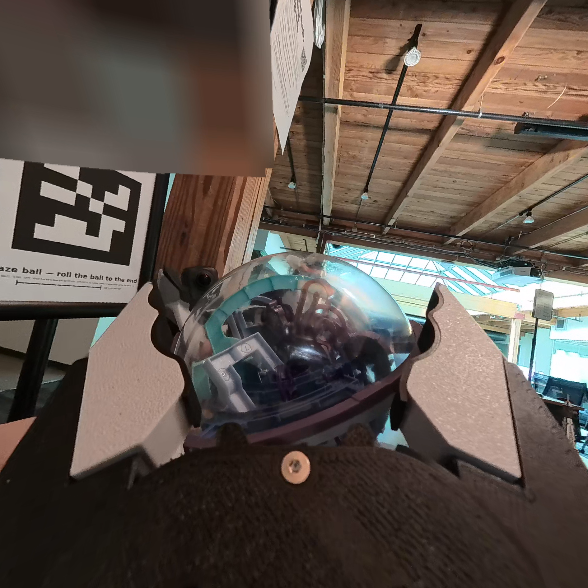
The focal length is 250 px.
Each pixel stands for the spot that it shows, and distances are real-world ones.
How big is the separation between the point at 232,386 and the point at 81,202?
0.423 metres

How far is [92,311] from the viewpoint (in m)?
0.409

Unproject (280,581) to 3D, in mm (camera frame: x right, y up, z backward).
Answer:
(-2, -43, -37)

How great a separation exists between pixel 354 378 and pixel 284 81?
2.790 ft

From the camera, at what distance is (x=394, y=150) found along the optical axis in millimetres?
3334

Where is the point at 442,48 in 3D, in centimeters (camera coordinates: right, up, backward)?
(125.8, 207.3, -209.8)

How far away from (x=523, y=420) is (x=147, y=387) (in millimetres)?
97

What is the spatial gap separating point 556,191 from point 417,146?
207.2 centimetres

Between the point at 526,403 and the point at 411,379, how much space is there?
28 millimetres

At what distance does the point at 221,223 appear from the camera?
21.96 inches

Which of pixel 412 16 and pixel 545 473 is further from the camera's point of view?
pixel 412 16

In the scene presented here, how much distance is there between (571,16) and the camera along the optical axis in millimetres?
1741

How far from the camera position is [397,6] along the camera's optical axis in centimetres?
189.8

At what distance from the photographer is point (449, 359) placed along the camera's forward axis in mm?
78

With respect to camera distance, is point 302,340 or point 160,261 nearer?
point 302,340

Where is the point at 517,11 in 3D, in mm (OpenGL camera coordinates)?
(1500, 1901, -1666)

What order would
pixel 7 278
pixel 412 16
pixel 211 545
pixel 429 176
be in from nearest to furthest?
pixel 211 545
pixel 7 278
pixel 412 16
pixel 429 176

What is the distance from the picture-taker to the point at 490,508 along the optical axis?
0.048 metres

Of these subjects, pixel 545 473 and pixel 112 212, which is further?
pixel 112 212

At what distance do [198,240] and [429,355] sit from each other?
560 millimetres

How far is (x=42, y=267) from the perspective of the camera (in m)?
0.346

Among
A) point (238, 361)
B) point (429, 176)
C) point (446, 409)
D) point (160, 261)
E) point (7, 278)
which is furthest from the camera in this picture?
point (429, 176)

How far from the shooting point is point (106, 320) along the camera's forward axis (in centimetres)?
261.7
